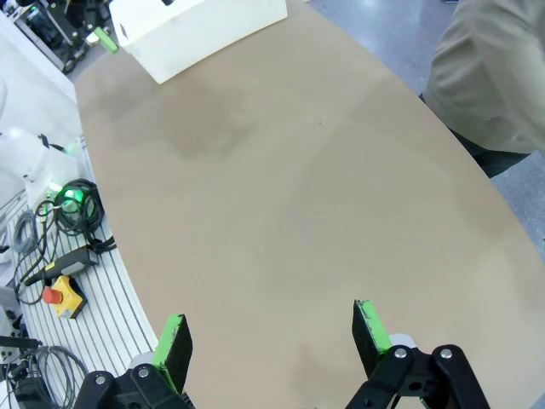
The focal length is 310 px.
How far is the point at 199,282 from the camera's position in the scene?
1.538 ft

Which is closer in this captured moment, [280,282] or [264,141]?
[280,282]

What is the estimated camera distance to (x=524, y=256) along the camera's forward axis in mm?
377

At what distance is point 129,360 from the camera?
23.37 inches

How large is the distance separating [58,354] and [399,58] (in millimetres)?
2155

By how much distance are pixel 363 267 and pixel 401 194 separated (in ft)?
0.417

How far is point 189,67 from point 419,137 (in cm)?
48.9

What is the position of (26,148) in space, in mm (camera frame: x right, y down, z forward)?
(-590, -156, 567)

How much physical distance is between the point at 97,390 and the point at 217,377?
398 millimetres

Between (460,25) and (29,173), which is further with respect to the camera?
(29,173)

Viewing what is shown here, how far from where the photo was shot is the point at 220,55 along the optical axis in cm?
60.4

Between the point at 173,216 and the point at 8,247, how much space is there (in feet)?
2.665

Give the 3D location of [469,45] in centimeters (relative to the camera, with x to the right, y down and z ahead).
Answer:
(34.4, -29.1, 40.2)

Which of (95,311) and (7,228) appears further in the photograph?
(7,228)

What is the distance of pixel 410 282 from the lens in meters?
0.408

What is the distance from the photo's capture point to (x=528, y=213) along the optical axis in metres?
1.167

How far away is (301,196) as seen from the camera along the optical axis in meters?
0.477

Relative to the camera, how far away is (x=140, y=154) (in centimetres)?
56.5

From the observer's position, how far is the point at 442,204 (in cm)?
42.9

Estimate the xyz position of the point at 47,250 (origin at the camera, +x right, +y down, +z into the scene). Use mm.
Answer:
(-617, 103, 690)

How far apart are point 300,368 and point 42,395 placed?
779mm

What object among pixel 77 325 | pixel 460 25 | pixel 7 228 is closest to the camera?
pixel 460 25

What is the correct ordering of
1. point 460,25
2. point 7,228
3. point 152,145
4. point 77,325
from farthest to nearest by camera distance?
point 7,228
point 77,325
point 152,145
point 460,25
